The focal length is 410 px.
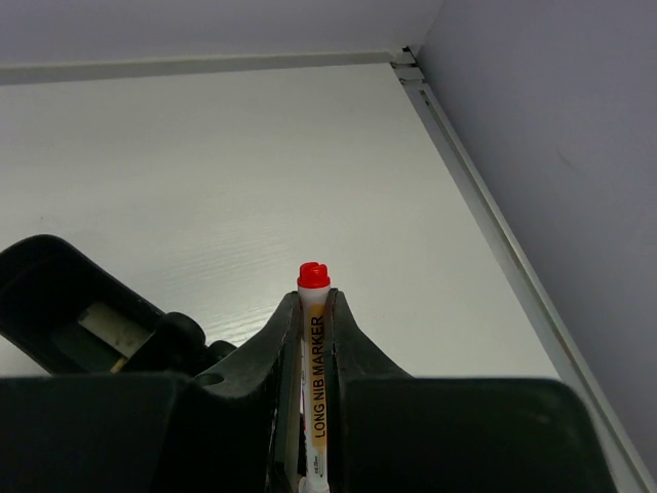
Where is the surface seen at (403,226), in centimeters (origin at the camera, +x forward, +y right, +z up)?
(39.2, 7.1, 2.2)

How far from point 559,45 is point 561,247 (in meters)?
0.19

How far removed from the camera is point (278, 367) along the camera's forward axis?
3.38 inches

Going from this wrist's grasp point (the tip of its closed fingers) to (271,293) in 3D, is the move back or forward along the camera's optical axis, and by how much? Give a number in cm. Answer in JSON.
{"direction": "forward", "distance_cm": 18.1}

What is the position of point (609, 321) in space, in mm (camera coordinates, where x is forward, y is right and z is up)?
(372, 259, -67)

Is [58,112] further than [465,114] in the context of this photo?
No

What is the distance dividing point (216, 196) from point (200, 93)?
0.13 metres

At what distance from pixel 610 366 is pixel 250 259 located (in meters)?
0.34

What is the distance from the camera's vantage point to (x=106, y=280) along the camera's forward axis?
0.706 ft

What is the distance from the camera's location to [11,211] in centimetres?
31.3

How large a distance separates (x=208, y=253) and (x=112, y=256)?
73 millimetres

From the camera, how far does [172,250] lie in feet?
1.08

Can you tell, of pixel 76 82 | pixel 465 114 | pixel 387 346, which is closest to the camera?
pixel 387 346

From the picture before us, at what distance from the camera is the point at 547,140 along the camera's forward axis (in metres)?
0.40

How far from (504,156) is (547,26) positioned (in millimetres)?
130

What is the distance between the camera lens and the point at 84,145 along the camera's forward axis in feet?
1.17

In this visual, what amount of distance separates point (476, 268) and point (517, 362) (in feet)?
0.30

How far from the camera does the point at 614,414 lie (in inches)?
14.50

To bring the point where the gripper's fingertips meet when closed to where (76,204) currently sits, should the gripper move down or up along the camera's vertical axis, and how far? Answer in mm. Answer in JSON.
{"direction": "up", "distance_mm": 56}

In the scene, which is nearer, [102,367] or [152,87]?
[102,367]

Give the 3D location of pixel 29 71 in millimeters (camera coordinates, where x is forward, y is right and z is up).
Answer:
(387, -291, 172)

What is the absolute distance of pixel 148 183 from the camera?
0.35 metres

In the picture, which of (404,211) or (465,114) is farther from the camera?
(465,114)

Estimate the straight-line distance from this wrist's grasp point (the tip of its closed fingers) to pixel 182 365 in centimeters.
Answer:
10.2

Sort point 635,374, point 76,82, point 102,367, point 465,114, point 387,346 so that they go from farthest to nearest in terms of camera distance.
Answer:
point 465,114 > point 76,82 > point 635,374 > point 387,346 > point 102,367

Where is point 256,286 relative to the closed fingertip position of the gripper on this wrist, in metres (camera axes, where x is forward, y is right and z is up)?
(0.181, -0.055, -0.010)

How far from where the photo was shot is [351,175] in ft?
1.34
